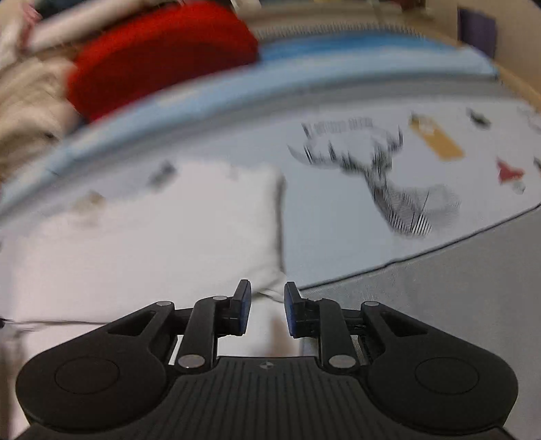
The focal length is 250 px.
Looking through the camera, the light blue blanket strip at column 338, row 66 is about 53.0 centimetres away.
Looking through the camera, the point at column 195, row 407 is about 4.0 centimetres away.
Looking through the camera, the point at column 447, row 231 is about 24.8 centimetres away.
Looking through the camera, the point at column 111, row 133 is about 53.5 centimetres away.
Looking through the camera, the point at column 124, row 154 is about 48.2 centimetres away.
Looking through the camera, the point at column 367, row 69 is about 51.1 centimetres away.
